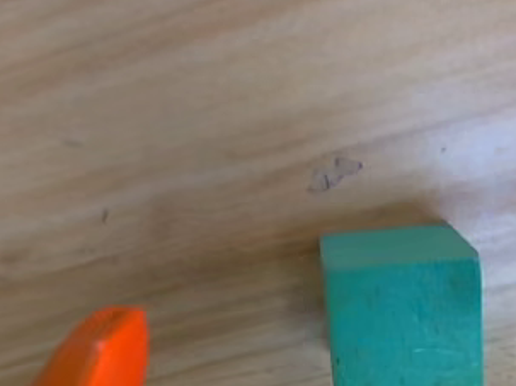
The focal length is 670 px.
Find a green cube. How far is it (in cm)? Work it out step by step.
Location: (404, 312)
Endpoints: (327, 323), (480, 310)
Size in pixels = √((480 - 327)² + (323 - 310)²) = 154 px
Actual size ≈ 3.9 cm
Depth = focal length × actual size / size in pixels = 670 × 3.9 / 154 = 17.0 cm
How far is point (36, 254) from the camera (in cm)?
21.1
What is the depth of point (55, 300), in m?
0.215
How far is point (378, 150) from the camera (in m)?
0.200
